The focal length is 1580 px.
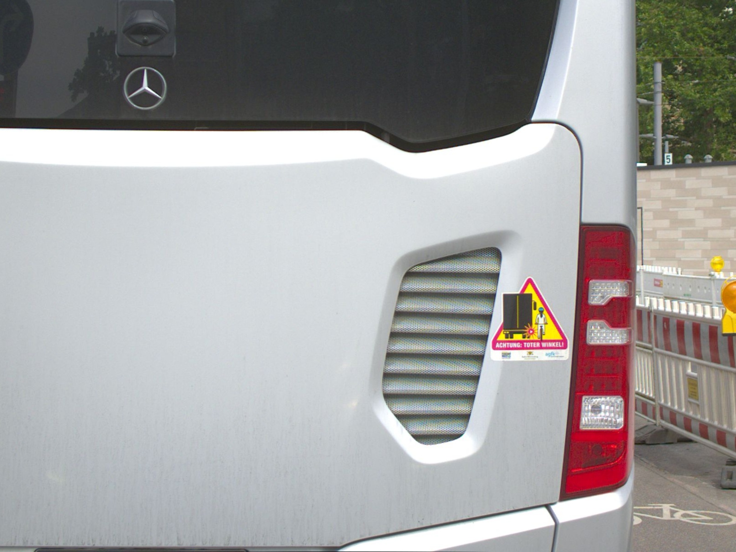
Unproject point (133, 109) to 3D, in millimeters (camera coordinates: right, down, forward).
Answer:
(-564, -398, 3786)

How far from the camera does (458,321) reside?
390cm

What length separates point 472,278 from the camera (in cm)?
390

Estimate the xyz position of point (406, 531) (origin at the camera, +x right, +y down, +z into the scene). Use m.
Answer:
(0.09, 0.62, 3.84)

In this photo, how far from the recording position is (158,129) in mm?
3821

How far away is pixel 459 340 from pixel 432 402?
179mm

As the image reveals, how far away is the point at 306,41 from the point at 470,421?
101cm

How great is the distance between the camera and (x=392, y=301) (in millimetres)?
3801

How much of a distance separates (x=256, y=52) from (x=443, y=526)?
48.4 inches

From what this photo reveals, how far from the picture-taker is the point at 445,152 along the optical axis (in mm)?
3835

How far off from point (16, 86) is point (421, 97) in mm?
981

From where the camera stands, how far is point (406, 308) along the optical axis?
3.84 meters

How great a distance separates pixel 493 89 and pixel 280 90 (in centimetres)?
52

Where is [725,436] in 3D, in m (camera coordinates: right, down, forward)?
(2.43, 1.09, 10.78)

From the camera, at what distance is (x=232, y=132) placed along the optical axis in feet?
12.4

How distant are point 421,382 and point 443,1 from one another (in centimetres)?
92

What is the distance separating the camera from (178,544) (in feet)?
12.4

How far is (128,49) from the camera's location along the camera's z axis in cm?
372
